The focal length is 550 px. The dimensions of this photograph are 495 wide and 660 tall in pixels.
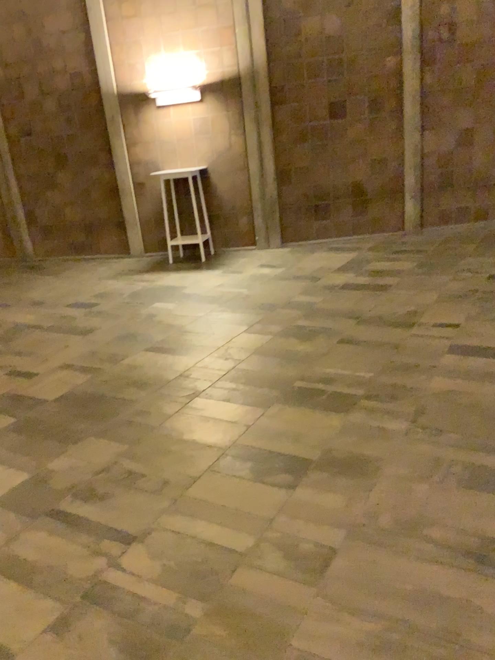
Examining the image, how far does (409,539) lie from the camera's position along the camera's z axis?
6.56ft

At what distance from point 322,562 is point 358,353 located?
6.42 feet

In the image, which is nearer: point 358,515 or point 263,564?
point 263,564

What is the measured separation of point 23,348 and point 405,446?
3.30 metres

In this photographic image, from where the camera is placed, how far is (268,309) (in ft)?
15.9

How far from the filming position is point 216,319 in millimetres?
4715

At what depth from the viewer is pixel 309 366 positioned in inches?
142

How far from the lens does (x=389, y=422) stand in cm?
281

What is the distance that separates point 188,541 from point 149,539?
161 millimetres

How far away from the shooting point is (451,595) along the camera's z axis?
1744 mm

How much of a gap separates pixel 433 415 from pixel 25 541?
200 cm

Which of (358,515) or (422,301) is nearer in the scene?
(358,515)

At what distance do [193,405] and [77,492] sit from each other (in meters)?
0.93

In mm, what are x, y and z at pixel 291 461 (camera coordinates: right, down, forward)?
(212, 654, 2586)

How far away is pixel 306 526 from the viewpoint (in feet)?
7.02

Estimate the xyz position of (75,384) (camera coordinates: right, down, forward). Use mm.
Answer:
(-1169, 418, 3736)

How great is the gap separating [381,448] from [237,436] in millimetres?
743

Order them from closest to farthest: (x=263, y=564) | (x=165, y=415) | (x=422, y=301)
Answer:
(x=263, y=564) < (x=165, y=415) < (x=422, y=301)

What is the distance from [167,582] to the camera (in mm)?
1933

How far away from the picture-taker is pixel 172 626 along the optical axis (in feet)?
5.73

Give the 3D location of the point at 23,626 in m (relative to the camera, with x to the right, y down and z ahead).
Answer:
(-0.74, 1.01, 1.82)

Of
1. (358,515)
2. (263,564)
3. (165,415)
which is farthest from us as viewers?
(165,415)

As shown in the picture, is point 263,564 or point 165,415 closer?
point 263,564
